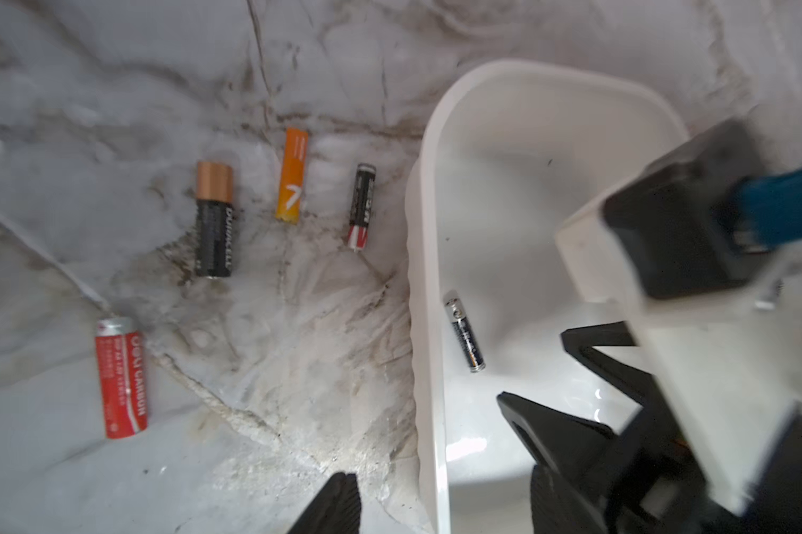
What is the real-world size of the red battery at (118,338) at its longest? Use a full sentence. -> Measured end to end, the red battery at (118,338) is approximately 4.7 cm.
What is the distance between the camera and the orange battery at (295,150)? Use a full sentence. -> The camera depth at the orange battery at (295,150) is 16.7 cm.
Tell me the distance from the camera to the red battery at (118,338). Use a full sentence. -> Looking through the camera, the red battery at (118,338) is about 14.5 cm away.
